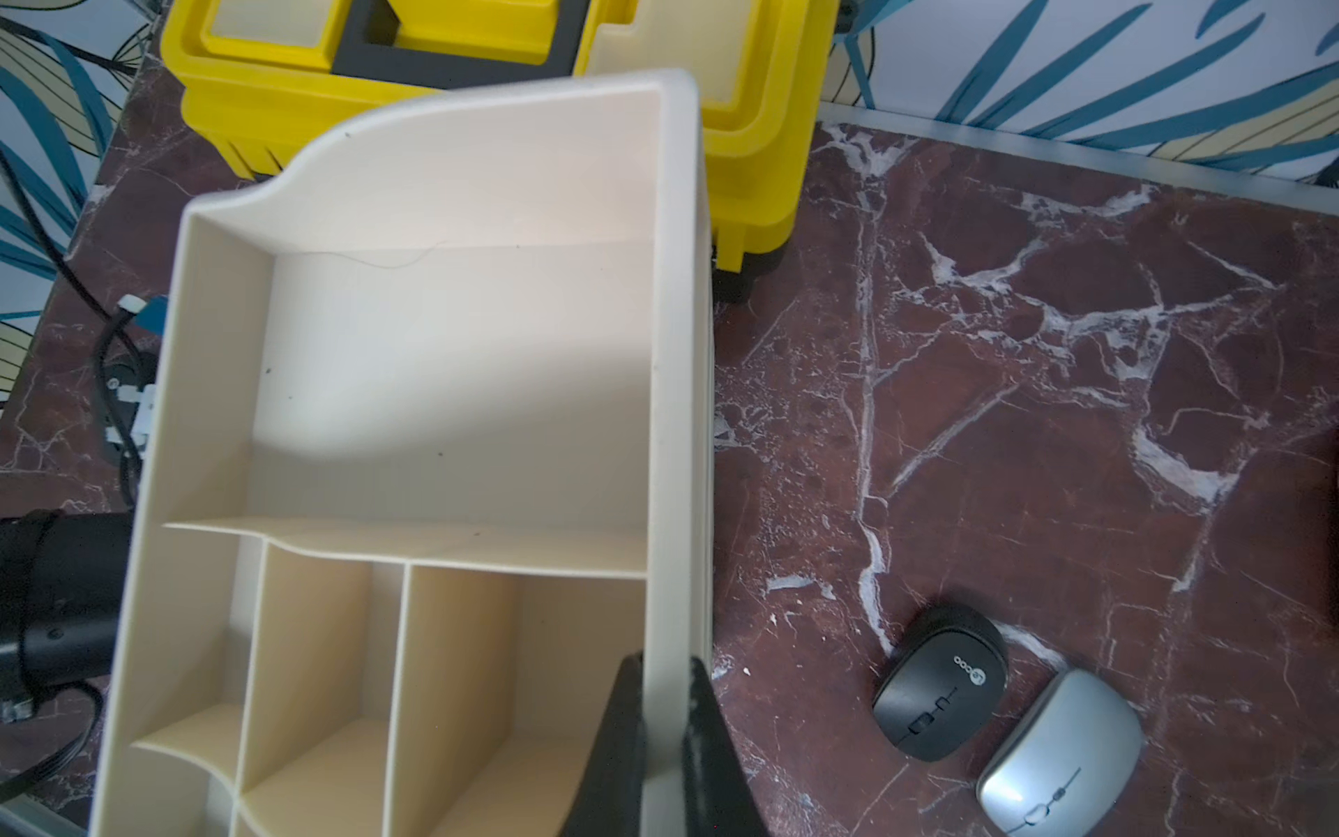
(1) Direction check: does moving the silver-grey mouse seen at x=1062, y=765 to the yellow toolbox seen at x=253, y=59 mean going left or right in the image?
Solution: left
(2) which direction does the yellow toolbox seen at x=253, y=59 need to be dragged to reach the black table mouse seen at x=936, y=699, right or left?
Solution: right
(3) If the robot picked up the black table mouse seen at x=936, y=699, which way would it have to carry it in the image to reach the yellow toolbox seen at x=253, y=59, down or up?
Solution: up
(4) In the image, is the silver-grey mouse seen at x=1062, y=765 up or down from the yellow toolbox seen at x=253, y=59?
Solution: down
